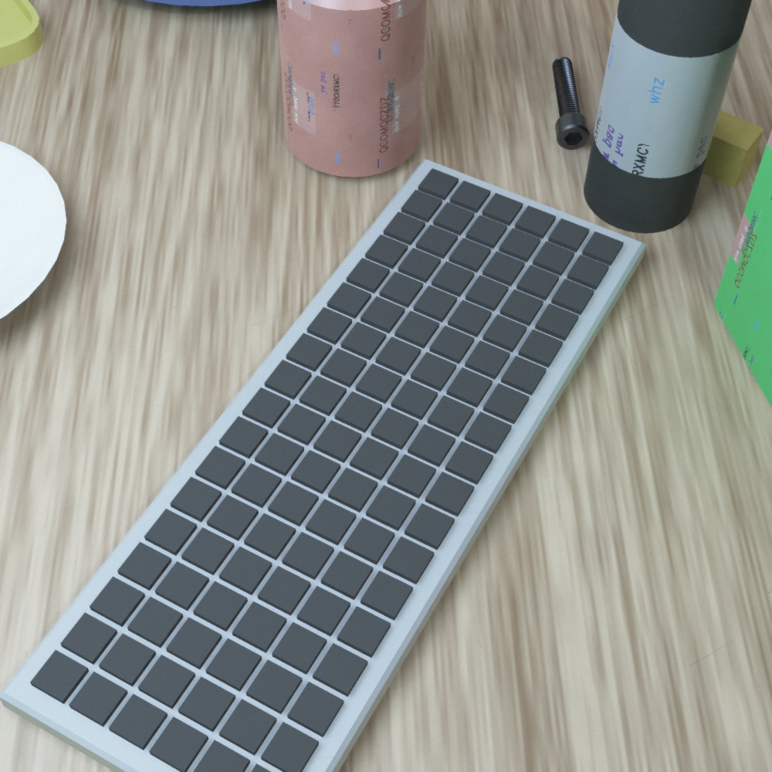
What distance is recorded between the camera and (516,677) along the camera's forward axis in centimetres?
51.4

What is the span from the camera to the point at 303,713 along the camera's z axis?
19.09 inches

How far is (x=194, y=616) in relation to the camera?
1.683 ft

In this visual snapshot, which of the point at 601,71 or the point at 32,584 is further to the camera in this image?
the point at 601,71

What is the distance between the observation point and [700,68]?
1.916ft

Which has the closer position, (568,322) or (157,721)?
(157,721)

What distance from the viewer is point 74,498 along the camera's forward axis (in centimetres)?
56.3

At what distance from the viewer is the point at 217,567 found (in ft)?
1.72

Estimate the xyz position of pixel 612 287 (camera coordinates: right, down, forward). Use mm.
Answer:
(113, -49, 627)

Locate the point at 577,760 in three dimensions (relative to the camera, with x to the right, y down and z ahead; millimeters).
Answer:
(75, 147, 492)

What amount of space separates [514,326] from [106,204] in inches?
9.27

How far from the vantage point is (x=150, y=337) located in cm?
62.1

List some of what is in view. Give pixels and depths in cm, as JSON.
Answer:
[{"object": "bolt", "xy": [568, 107], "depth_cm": 70.9}, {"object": "block", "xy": [732, 149], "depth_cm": 67.5}]

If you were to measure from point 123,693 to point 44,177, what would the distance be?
0.29 metres

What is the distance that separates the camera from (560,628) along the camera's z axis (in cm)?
52.7

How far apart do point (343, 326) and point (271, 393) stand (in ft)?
0.17

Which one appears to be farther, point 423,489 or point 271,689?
point 423,489

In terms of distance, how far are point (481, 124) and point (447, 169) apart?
0.06 m
